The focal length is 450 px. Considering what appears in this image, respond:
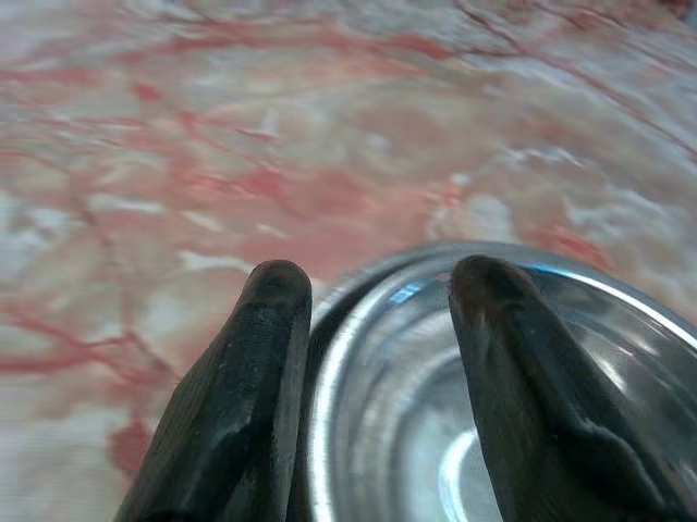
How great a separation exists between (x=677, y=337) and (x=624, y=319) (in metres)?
0.02

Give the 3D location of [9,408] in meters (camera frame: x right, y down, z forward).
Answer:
(-0.127, 0.056, 0.163)

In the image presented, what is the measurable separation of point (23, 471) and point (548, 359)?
0.572 feet

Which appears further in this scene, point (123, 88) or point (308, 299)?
point (123, 88)

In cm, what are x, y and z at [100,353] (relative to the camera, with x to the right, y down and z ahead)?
(-10.3, 4.0, 18.1)

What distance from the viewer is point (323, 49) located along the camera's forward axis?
40.3cm

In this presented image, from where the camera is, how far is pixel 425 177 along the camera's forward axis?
0.29m

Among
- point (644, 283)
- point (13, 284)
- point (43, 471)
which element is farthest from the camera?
point (644, 283)

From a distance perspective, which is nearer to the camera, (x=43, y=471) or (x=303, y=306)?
(x=303, y=306)

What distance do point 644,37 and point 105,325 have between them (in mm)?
691

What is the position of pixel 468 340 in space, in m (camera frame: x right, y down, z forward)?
(0.024, 0.017, 0.091)

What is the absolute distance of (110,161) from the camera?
10.29 inches

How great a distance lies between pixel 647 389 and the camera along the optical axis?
16.8cm

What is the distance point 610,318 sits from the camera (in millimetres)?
173

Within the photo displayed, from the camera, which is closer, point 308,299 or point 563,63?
point 308,299

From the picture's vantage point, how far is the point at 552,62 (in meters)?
0.46

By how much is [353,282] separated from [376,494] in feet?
0.25

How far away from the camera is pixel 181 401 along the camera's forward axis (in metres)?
0.06

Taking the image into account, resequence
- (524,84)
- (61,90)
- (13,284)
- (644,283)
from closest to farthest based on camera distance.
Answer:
(13,284) < (644,283) < (61,90) < (524,84)

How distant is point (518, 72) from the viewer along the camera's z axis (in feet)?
1.41

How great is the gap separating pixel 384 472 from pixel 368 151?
21.0 cm

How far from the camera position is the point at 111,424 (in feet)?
0.54

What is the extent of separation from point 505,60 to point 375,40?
134 millimetres
